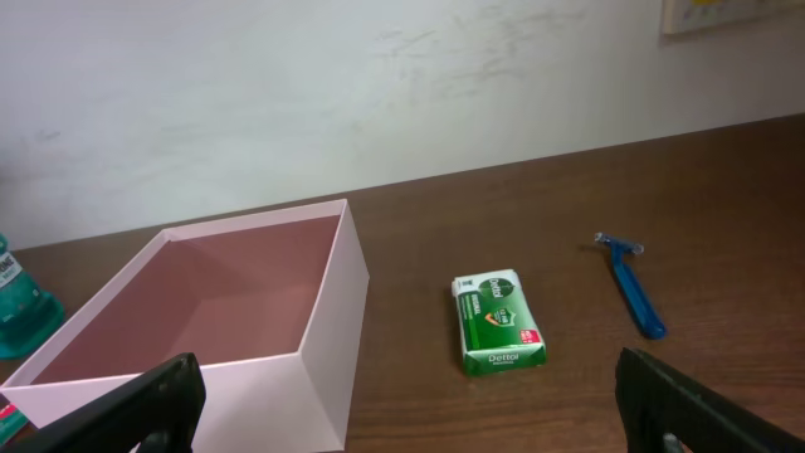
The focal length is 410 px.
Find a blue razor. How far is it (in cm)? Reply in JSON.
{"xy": [647, 318], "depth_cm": 30.0}
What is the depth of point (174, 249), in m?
0.408
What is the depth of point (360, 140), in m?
0.609
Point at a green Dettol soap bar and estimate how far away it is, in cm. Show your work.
Location: (501, 339)
Endpoints: (460, 327), (531, 316)
Size in the image = √((531 − 460)² + (327 − 316)²) = 72 px
Actual size ≈ 5.3 cm
Depth = focal length × actual size ÷ size in the image = 410 × 5.3 ÷ 72 = 30.2 cm
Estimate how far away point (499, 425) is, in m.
0.258
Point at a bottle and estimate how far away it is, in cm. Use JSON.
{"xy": [32, 312], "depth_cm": 44.4}
